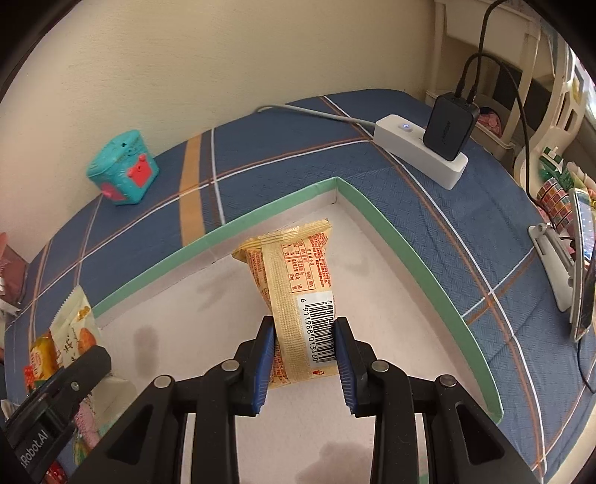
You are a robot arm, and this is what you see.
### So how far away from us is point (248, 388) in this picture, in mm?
69

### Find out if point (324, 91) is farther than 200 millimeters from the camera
Yes.

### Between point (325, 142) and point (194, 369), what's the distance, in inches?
11.0

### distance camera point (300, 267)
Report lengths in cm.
12.1

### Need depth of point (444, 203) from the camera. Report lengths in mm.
200

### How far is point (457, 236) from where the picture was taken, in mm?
182

